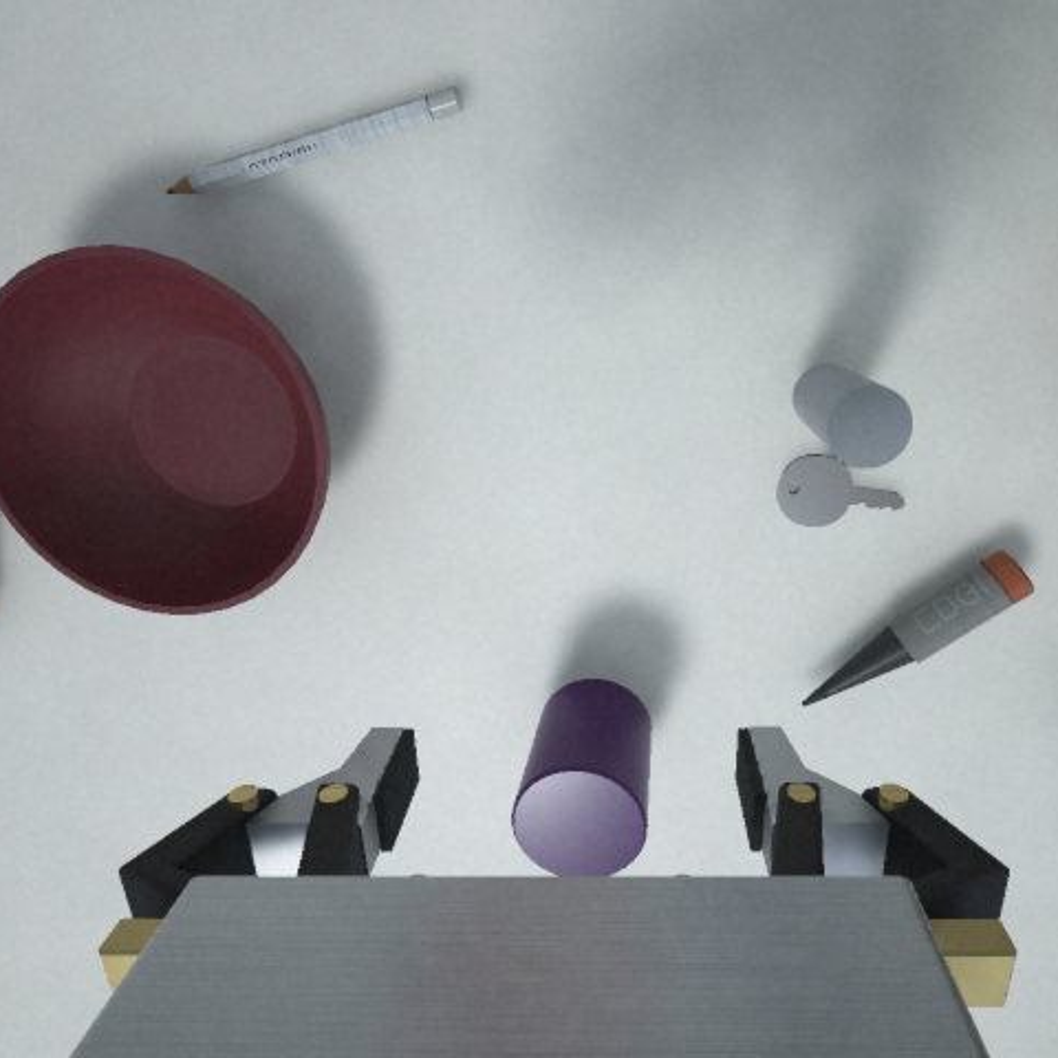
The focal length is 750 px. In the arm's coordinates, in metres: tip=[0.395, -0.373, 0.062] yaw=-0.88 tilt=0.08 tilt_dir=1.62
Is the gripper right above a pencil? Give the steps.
Pencil: at (322, 142)
Going straight down, the gripper lands at: (621, 533)
Error right in the picture ≈ -0.094 m
Error up in the picture ≈ 0.132 m
Picture right, in the arm's axes = (cos(yaw), sin(yaw)) = (cos(-0.88), sin(-0.88)) = (0.637, -0.771)
Picture up, in the arm's axes = (-sin(yaw), cos(yaw)) = (0.771, 0.637)
Move = error right × picture right + error up × picture up = -0.094 × (0.637, -0.771) + 0.132 × (0.771, 0.637) = (0.042, 0.157) m
Goal = tip + move = (0.395, -0.373) + (0.042, 0.157) = (0.437, -0.216) m
Length of the move = √(0.042² + 0.157²) = 0.163 m
Lined up (within 0.02 m)? 0.163 ≥ 0.02, so no
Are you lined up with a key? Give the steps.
Key: at (825, 492)
Going straight down, the gripper lands at: (621, 533)
Error right in the picture ≈ 0.073 m
Error up in the picture ≈ 0.018 m
Picture right, in the arm's axes = (cos(yaw), sin(yaw)) = (cos(-0.88), sin(-0.88)) = (0.637, -0.771)
Picture up, in the arm's axes = (-sin(yaw), cos(yaw)) = (0.771, 0.637)
Move = error right × picture right + error up × picture up = 0.073 × (0.637, -0.771) + 0.018 × (0.771, 0.637) = (0.060, -0.045) m
Goal = tip + move = (0.395, -0.373) + (0.060, -0.045) = (0.455, -0.418) m
Length of the move = √(0.060² + (-0.045)²) = 0.075 m
Lined up (within 0.02 m)? 0.075 ≥ 0.02, so no
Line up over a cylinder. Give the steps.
Cylinder: at (587, 781)
Going straight down, the gripper lands at: (621, 533)
Error right in the picture ≈ -0.008 m
Error up in the picture ≈ -0.065 m
Picture right, in the arm's axes = (cos(yaw), sin(yaw)) = (cos(-0.88), sin(-0.88)) = (0.637, -0.771)
Picture up, in the arm's axes = (-sin(yaw), cos(yaw)) = (0.771, 0.637)
Move = error right × picture right + error up × picture up = -0.008 × (0.637, -0.771) + (-0.065) × (0.771, 0.637) = (-0.055, -0.035) m
Goal = tip + move = (0.395, -0.373) + (-0.055, -0.035) = (0.340, -0.408) m
Length of the move = √((-0.055)² + (-0.035)²) = 0.065 m
Lined up before moving (within 0.02 m)? 0.065 ≥ 0.02, so no
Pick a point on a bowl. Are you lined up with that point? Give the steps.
Bowl: at (146, 428)
Going straight down, the gripper lands at: (621, 533)
Error right in the picture ≈ -0.175 m
Error up in the picture ≈ 0.040 m
Picture right, in the arm's axes = (cos(yaw), sin(yaw)) = (cos(-0.88), sin(-0.88)) = (0.637, -0.771)
Picture up, in the arm's axes = (-sin(yaw), cos(yaw)) = (0.771, 0.637)
Move = error right × picture right + error up × picture up = -0.175 × (0.637, -0.771) + 0.040 × (0.771, 0.637) = (-0.081, 0.160) m
Goal = tip + move = (0.395, -0.373) + (-0.081, 0.160) = (0.314, -0.213) m
Length of the move = √((-0.081)² + 0.160²) = 0.179 m
Lined up (within 0.02 m)? 0.179 ≥ 0.02, so no
